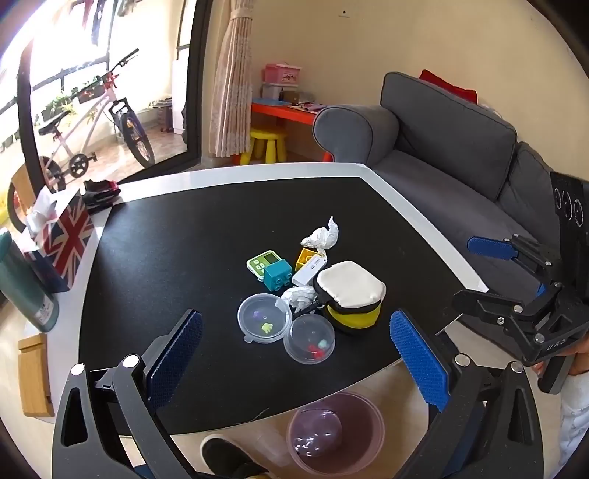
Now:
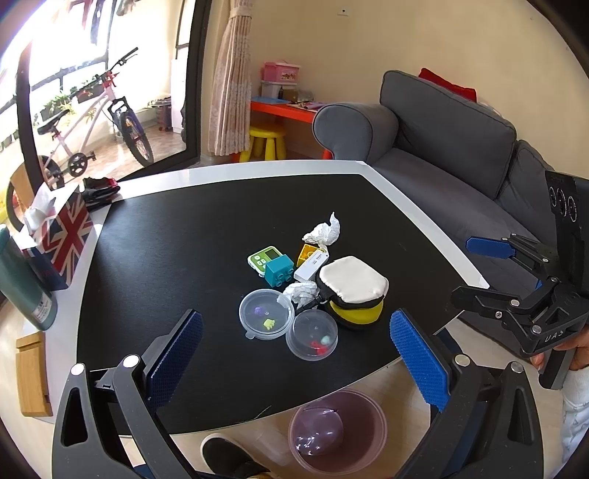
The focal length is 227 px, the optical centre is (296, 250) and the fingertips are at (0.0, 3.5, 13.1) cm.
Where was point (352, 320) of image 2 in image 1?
[349, 325]
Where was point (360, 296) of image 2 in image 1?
[357, 301]
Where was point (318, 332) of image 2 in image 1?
[315, 336]
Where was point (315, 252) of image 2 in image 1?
[313, 257]
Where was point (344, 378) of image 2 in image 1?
[340, 382]
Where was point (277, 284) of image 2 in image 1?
[275, 288]
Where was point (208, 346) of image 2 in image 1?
[207, 349]
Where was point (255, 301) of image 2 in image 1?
[253, 306]
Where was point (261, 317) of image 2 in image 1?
[259, 321]
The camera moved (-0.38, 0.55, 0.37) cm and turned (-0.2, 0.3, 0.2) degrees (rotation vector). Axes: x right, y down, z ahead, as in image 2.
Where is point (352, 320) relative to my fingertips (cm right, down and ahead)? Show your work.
Same point in image 1: (349, 325)
Lens distortion: small
Without the rotation = (349, 325) rotated by (0.2, -0.3, -0.2) degrees = (348, 324)
Disparity in x = 348 - 352 = -4 px, too small to triangulate
Depth ≈ 24.6 cm
Right of the camera ≈ 6.4 cm
Down from the camera ≈ 8.1 cm
From the fingertips = (right, down, depth) - fingertips = (6.4, 8.1, 24.6) - (0.0, 3.5, 13.1) = (6.4, 4.6, 11.5) cm
If I closed now, would that point be between the fingertips? no
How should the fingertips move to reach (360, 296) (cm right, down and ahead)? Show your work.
Same point in image 1: (357, 301)
Lens distortion: small
Without the rotation = (357, 301) rotated by (0.2, -0.3, -0.2) degrees = (356, 300)
Disparity in x = 356 - 360 = -4 px, too small to triangulate
Depth ≈ 24.3 cm
Right of the camera ≈ 7.2 cm
Down from the camera ≈ 5.2 cm
From the fingertips = (right, down, depth) - fingertips = (7.2, 5.2, 24.3) - (0.0, 3.5, 13.1) = (7.2, 1.7, 11.2) cm
If I closed now, would that point be between the fingertips? no
